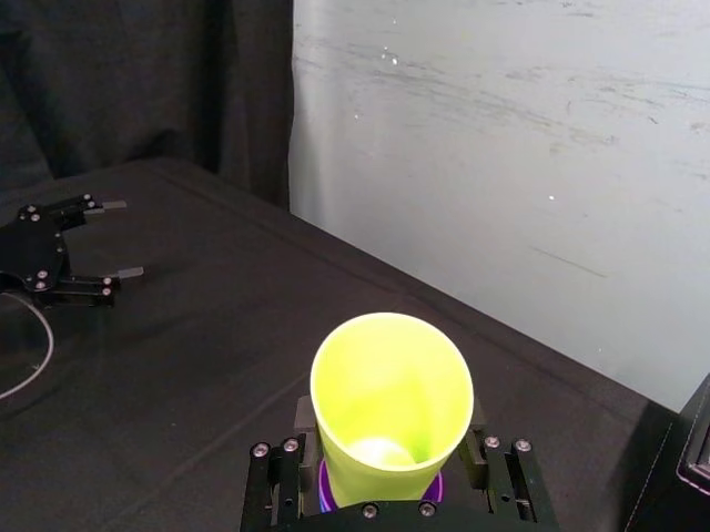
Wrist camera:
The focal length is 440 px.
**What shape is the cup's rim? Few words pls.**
round, roughly circular

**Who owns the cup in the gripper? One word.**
Unknown

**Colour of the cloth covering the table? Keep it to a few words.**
black or very dark grey

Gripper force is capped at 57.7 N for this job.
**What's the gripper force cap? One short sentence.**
The gripper force cap is 57.7 N.

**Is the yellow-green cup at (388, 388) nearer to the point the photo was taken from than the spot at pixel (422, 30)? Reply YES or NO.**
YES

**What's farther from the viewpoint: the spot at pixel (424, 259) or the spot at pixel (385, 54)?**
The farther one is the spot at pixel (424, 259).

